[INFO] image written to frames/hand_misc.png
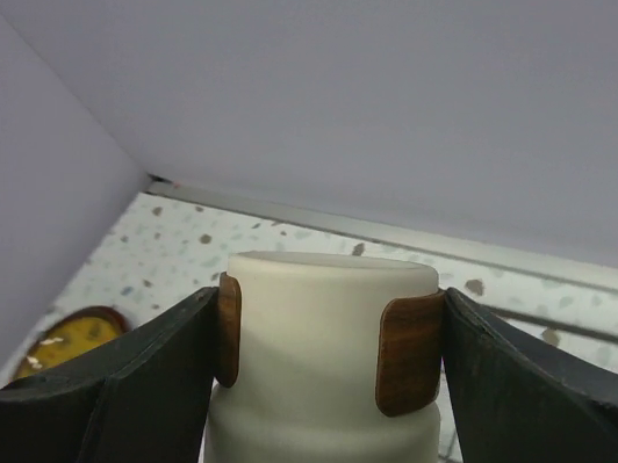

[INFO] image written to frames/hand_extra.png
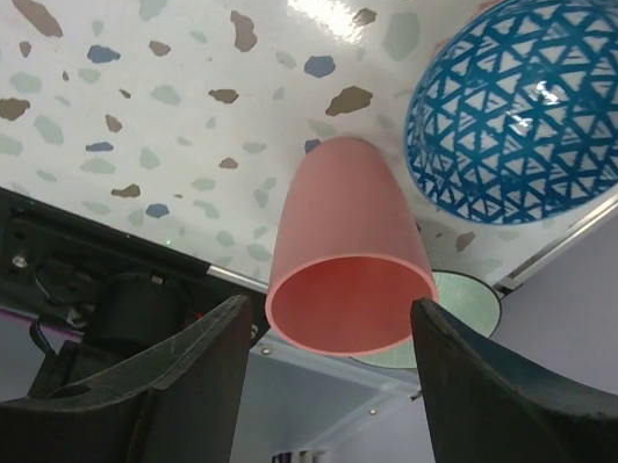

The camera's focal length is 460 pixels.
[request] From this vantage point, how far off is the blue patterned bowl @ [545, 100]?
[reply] 23.3 cm
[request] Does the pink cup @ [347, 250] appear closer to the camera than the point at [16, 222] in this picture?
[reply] yes
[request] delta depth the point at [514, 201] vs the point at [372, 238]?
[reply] 4.7 cm
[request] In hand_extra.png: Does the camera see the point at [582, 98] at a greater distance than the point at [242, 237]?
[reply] no
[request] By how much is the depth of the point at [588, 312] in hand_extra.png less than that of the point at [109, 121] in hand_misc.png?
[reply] 30.2 cm
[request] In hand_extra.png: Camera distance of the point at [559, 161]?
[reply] 23.4 cm
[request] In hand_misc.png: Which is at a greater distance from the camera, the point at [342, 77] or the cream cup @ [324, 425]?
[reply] the point at [342, 77]
